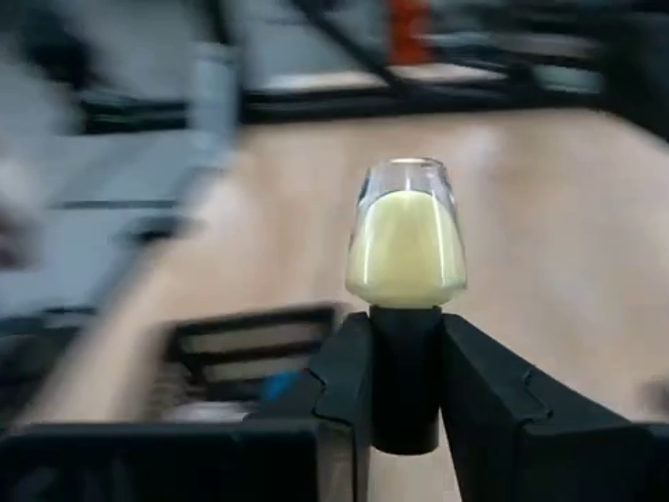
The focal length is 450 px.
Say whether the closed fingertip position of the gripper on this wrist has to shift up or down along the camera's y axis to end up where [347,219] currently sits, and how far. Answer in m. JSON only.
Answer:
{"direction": "up", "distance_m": 0.048}

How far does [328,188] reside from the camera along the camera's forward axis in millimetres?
460

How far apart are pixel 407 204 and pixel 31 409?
310mm

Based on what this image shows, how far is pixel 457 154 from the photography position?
479mm

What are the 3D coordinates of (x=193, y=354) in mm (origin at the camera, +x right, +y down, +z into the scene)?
(-83, 61, 269)

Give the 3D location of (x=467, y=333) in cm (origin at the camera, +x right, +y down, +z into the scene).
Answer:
(2.7, 1.7, 9.0)

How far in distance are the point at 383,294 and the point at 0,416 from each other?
0.960 ft

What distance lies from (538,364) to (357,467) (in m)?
0.240

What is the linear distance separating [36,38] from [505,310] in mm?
631

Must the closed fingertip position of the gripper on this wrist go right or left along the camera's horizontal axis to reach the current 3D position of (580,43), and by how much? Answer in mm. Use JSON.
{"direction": "right", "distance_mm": 120}

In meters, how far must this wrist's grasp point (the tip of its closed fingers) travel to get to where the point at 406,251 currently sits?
0.024

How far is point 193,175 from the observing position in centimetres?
52.7

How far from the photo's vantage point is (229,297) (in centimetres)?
35.6

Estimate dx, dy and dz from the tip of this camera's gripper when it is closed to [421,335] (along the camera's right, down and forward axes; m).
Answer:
(0.001, -0.002, -0.018)

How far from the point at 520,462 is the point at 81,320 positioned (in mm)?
377

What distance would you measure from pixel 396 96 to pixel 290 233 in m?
0.260

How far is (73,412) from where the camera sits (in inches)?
11.53

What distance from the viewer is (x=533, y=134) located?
1.611 feet

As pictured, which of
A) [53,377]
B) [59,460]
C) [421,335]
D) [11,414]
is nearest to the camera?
[59,460]

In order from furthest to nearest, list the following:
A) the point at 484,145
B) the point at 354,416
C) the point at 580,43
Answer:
the point at 484,145
the point at 580,43
the point at 354,416

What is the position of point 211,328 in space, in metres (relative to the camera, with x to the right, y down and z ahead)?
(-0.070, 0.044, 0.261)

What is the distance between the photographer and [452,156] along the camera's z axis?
47.5 cm

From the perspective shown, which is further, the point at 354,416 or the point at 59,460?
the point at 354,416

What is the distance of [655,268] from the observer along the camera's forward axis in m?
0.311

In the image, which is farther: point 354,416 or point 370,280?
point 370,280

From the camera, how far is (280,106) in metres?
0.609
